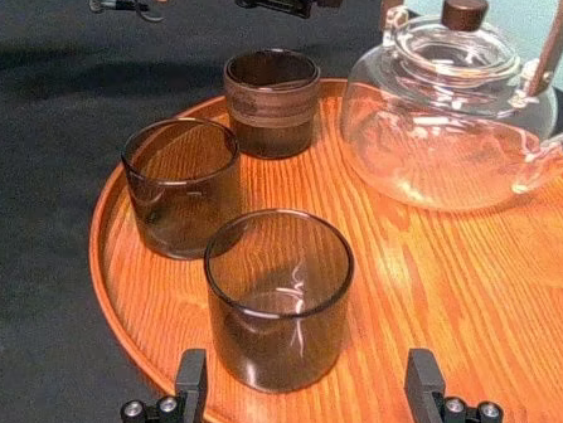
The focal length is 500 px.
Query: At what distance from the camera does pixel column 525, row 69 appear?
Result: 0.278 meters
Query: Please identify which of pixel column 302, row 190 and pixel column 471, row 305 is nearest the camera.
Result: Pixel column 471, row 305
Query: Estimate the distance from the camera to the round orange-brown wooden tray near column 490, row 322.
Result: 0.264 meters
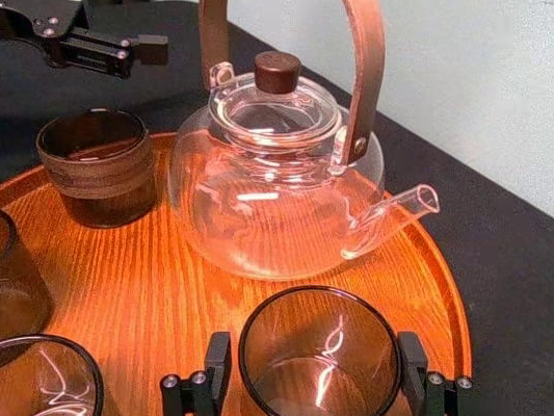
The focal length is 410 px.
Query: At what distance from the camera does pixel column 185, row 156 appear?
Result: 0.259 meters
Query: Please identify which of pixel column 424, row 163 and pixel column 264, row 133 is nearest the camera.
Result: Pixel column 264, row 133
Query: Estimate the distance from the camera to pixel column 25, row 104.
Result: 0.442 meters
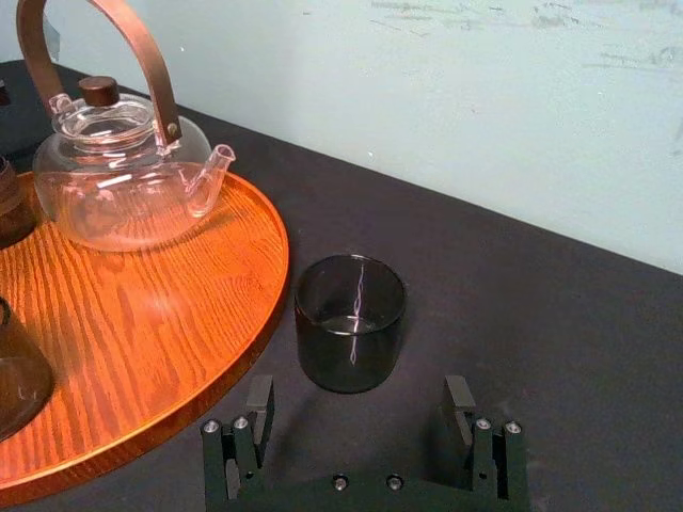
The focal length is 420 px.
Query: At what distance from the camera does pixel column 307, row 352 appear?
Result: 0.252 meters
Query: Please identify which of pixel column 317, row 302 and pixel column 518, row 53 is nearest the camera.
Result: Pixel column 317, row 302
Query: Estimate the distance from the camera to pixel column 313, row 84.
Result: 0.465 meters
